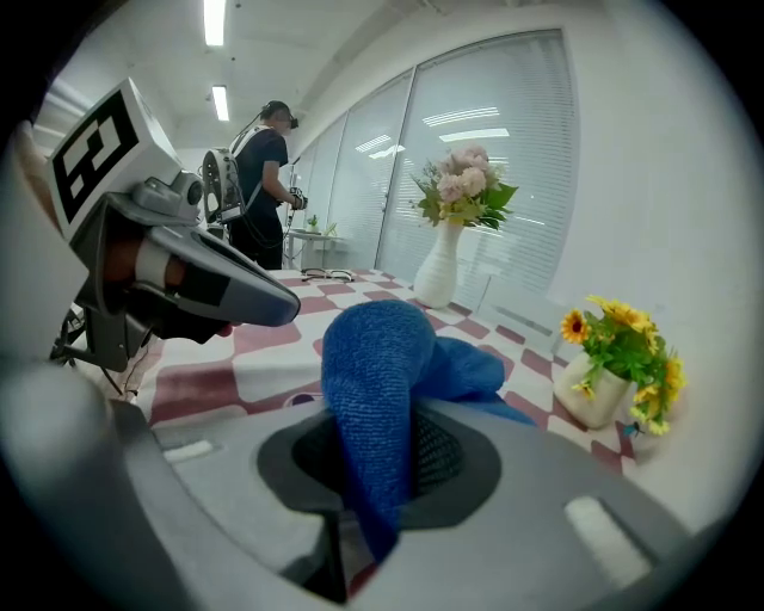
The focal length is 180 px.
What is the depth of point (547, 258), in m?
0.53
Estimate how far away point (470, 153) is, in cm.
22.7
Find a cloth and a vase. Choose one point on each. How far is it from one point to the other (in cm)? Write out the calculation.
Cloth: pixel (386, 357), depth: about 8.5 cm
Vase: pixel (436, 277), depth: about 38.2 cm
Difference across the image: about 14.6 cm
Depth difference = 38.2 - 8.5 = 29.7 cm
Straight-line distance = sqrt(difference across the image^2 + depth difference^2) = sqrt(14.6^2 + 29.7^2) = 33.1 cm
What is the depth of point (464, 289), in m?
0.82
